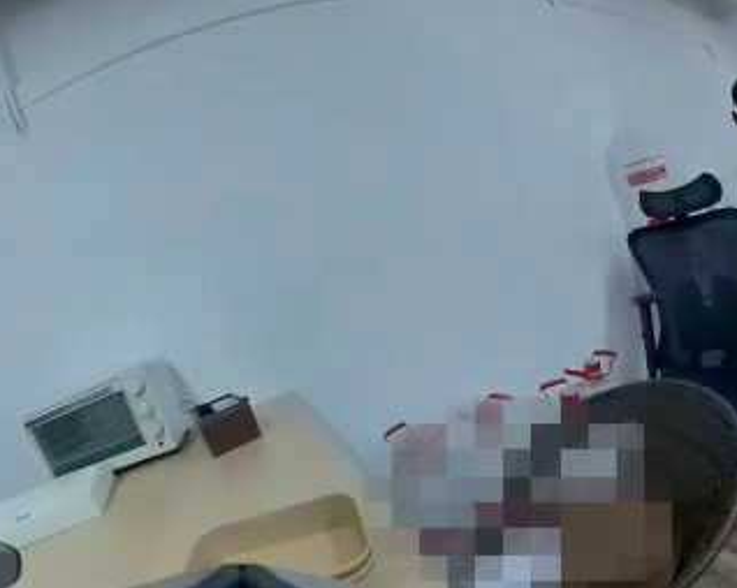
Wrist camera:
I'd like to know which is nearer the camera: the surface at [429, 184] or the surface at [110, 156]. Reply in plain English.
=> The nearer one is the surface at [110, 156].
Find any containers and give the pixel.
=> [286, 538]
230 centimetres — is the surface at [103, 262] closer than that to the camera? Reply YES or NO.
=> YES.
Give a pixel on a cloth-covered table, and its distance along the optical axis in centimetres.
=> The camera can't see the cloth-covered table from here.
